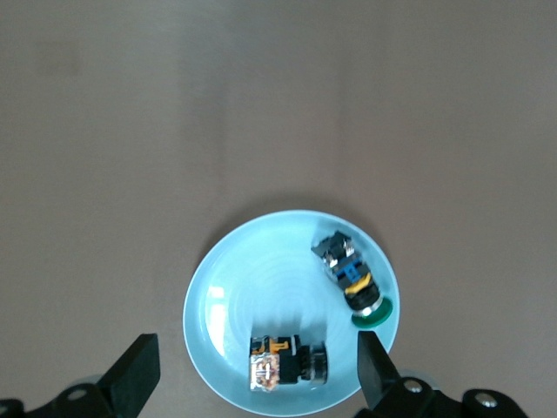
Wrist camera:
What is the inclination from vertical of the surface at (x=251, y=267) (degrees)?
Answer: about 88 degrees
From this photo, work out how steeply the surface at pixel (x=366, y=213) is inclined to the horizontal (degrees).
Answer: about 0 degrees
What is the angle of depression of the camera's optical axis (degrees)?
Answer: about 80 degrees
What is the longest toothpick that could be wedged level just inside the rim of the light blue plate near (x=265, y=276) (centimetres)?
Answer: about 17.5 cm
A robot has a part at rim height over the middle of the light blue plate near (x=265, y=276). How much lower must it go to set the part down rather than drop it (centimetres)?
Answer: about 1.9 cm
